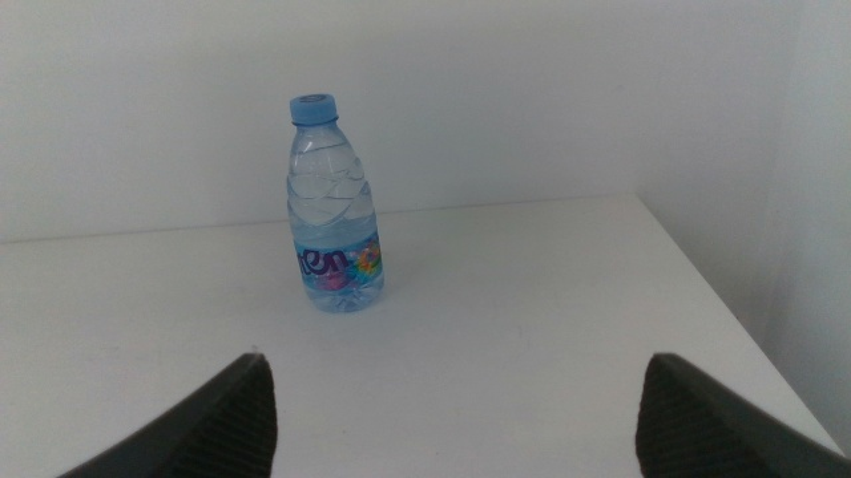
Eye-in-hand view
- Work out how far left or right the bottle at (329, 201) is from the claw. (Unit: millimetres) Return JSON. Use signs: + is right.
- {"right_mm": -79}
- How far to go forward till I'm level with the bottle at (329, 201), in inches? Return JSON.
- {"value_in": 12.7}
